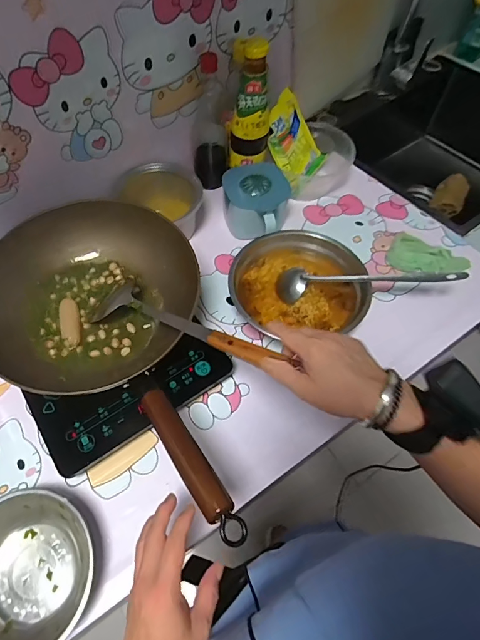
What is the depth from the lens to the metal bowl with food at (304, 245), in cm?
63.6
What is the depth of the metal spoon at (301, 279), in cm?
60.8
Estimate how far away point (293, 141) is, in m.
0.73
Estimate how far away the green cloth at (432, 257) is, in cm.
66.6
